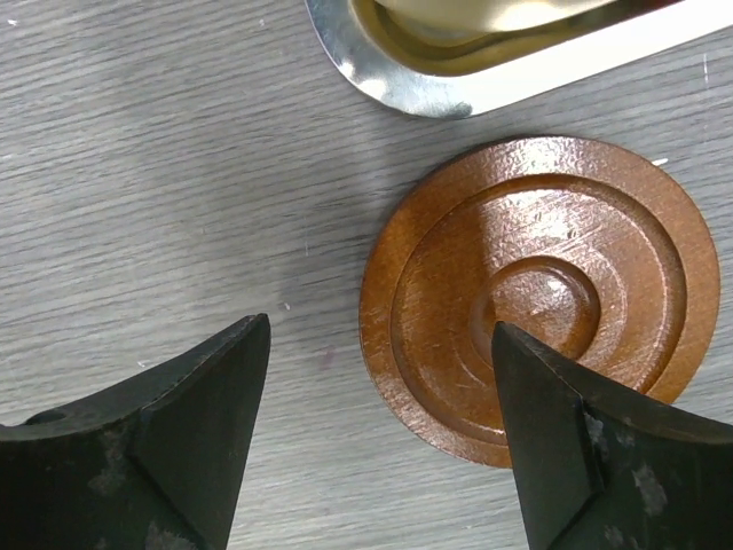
| the surface at (651, 150)–the dark brown ringed coaster at (540, 298) distance (millimeters) | 54 |
| the surface at (665, 409) range from camera (millimeters) | 80 |
| far object the metal tray at (414, 86) vs the dark brown ringed coaster at (540, 298) | dark brown ringed coaster |
| the surface at (258, 379) depth (millimeters) | 143 |
| distance camera to the surface at (651, 150) (millimeters) | 143 |
| camera distance the surface at (373, 487) minus the surface at (42, 24) (millimeters) | 43 |
| extra camera distance the surface at (307, 523) compared to the surface at (219, 89) (millimeters) | 47 |
